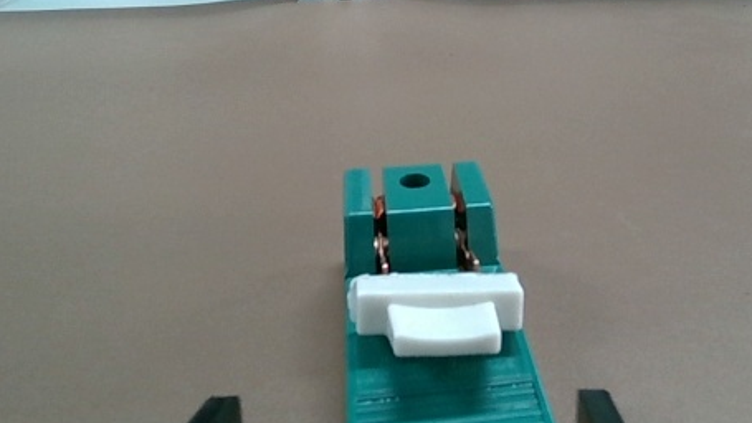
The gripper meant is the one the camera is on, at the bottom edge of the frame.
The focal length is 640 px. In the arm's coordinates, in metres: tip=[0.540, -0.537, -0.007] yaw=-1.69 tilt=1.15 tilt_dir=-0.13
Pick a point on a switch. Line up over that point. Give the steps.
Switch: pixel (442, 402)
Going straight down, the gripper lands at: (411, 412)
Error right in the picture ≈ 0.008 m
Error up in the picture ≈ -0.023 m
Picture right, in the arm's axes = (cos(yaw), sin(yaw)) = (cos(-1.69), sin(-1.69)) = (-0.119, -0.993)
Picture up, in the arm's axes = (-sin(yaw), cos(yaw)) = (0.993, -0.119)
Move = error right · picture right + error up · picture up = 0.008 · (-0.119, -0.993) + (-0.023) · (0.993, -0.119) = (-0.024, -0.005) m
Goal = tip + move = (0.540, -0.537) + (-0.024, -0.005) = (0.516, -0.542) m
Length of the move = √((-0.024)² + (-0.005)²) = 0.025 m
Lined up before the move (within 0.02 m)? 0.025 ≥ 0.02, so no
